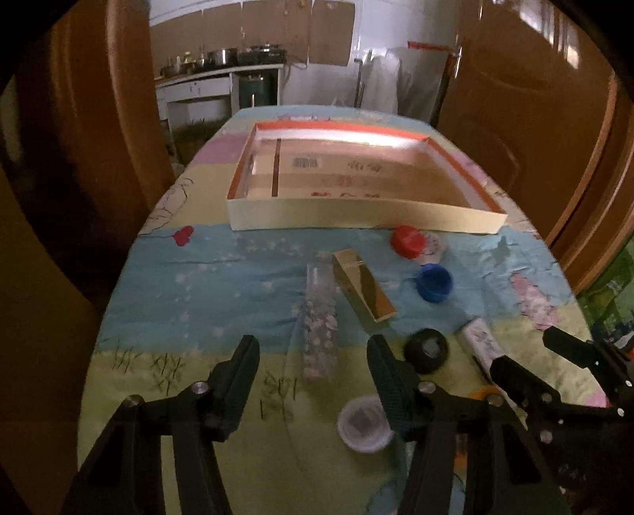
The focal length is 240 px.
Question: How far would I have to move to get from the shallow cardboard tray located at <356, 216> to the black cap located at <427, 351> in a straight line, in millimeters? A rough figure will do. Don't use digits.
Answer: one hundred twenty-seven millimetres

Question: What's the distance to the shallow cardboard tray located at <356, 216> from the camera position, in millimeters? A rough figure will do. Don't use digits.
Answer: two hundred seven millimetres

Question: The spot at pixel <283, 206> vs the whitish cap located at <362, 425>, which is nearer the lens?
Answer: the whitish cap located at <362, 425>

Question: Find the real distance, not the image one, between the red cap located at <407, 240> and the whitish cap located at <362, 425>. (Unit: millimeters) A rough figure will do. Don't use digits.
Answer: one hundred fifty-one millimetres

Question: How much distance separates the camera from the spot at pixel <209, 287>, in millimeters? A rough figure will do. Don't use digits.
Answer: one hundred sixty-eight millimetres

